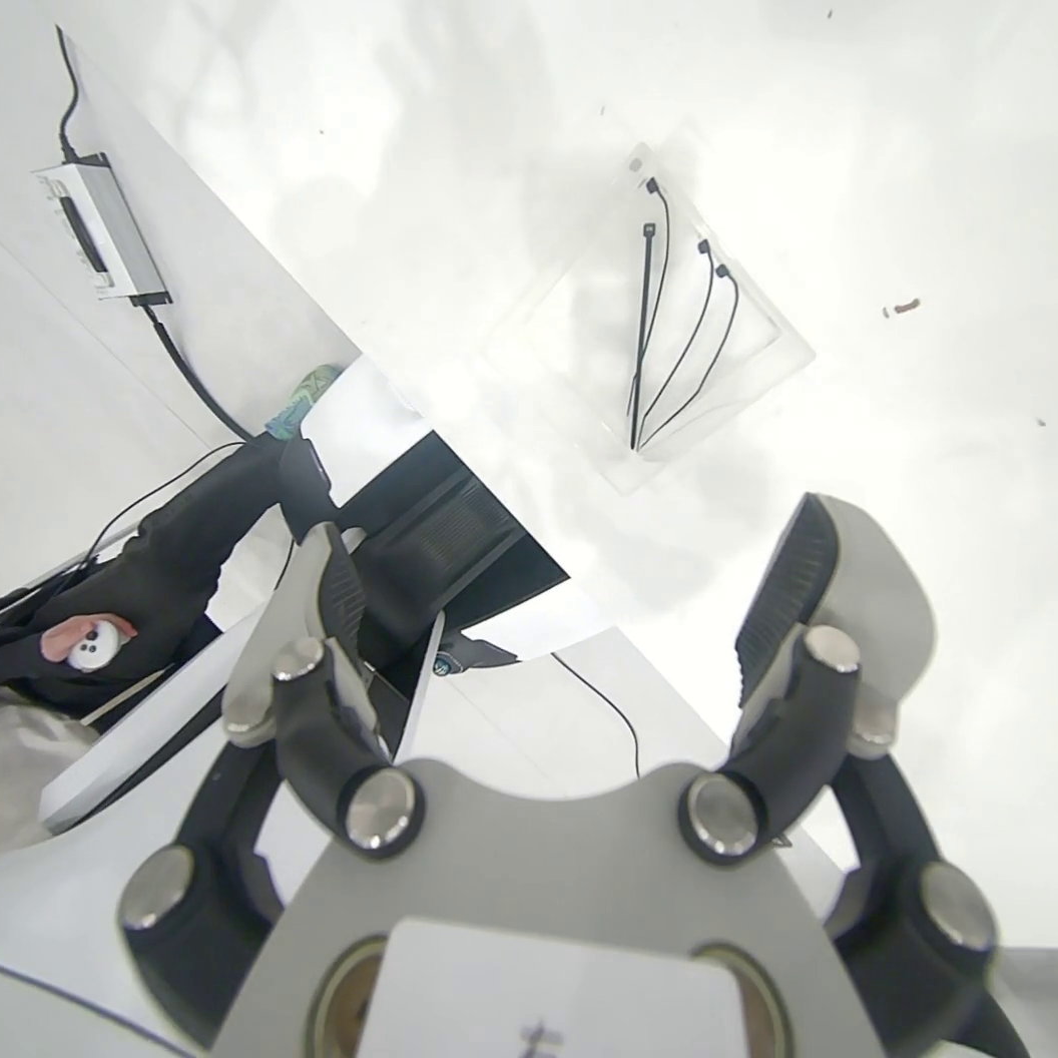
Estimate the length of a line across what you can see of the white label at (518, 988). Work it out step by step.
Physical size ≈ 3.5 cm
Edge pixels: (376, 988), (737, 988)
Apparent size = 737 − 376 = 361 px
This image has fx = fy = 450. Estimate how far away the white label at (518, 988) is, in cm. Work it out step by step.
Distance from the camera = focal length × physical size ÷ apparent size = 450 × 3.5 ÷ 361 = 4.4 cm
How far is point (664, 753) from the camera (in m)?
1.431
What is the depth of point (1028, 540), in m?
0.208
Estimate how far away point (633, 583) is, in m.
0.279
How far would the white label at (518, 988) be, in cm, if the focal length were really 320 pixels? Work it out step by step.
Distance from the camera = focal length × physical size ÷ apparent size = 320 × 3.5 ÷ 361 = 3.1 cm
